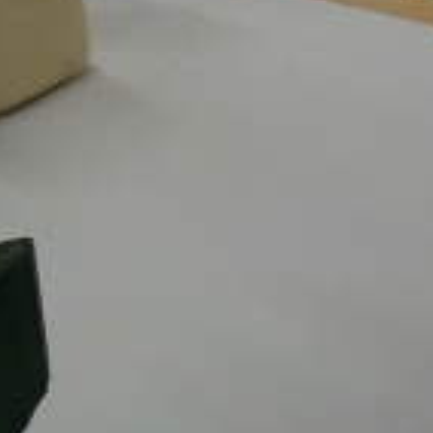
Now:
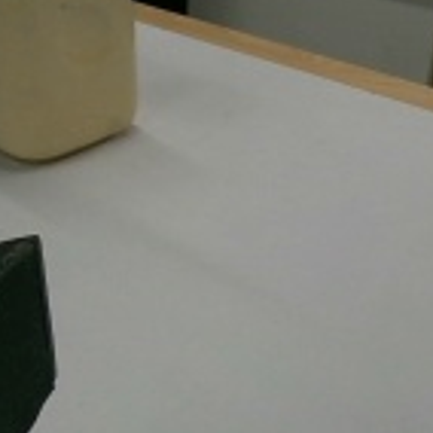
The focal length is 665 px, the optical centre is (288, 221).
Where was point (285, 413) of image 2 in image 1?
[267, 370]
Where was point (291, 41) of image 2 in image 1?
out of view
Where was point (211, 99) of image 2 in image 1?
[172, 27]
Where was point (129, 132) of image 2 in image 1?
[86, 73]
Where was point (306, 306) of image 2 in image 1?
[284, 251]
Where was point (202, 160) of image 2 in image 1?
[166, 97]
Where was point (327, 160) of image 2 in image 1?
[299, 85]
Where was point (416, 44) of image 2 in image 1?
out of view
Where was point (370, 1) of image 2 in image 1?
out of view
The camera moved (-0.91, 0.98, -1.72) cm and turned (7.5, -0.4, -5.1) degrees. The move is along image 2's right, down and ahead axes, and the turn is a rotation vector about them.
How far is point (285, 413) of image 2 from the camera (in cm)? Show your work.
In image 1: (267, 370)
Lens distortion: small
Without the rotation = (267, 370) rotated by (-7.5, 0.4, 5.1) degrees = (253, 462)
Shift in y = 462 - 413 = 49 px
Pixels from centre = 462 - 221 = 241 px
Depth = (focal length * move down - pixels from centre * move ahead) / shift = (665 * 0.98 - 241 * (-1.72)) / 49 = (651.7 - (-414.52)) / 49 = 1066.22 / 49 = 21.8 cm
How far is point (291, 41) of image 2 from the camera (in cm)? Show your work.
In image 1: out of view, so can't triangulate
Estimated depth ~ 172.7 cm
